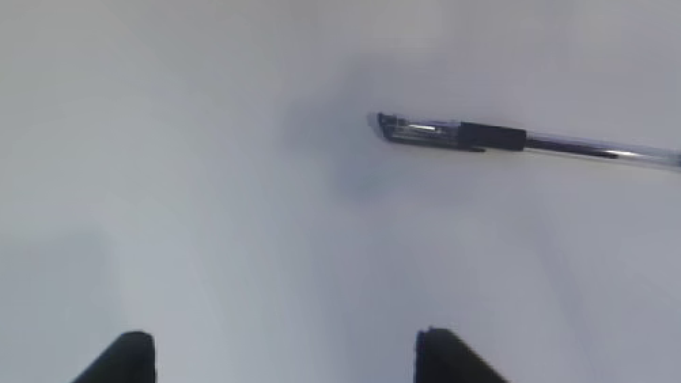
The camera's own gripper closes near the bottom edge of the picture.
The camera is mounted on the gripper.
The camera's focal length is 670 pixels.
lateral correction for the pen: right
